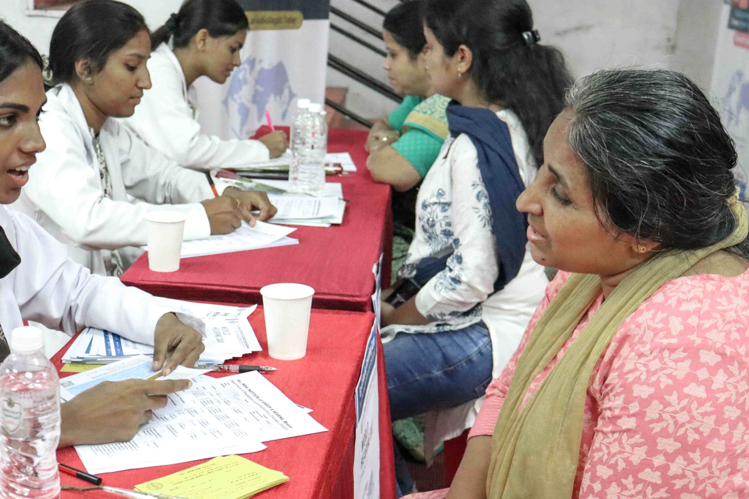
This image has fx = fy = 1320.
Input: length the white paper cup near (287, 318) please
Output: 0.10 metres
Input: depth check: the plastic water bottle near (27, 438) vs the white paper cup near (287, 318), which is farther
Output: the white paper cup
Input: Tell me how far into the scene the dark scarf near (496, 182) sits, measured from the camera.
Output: 2.13 metres
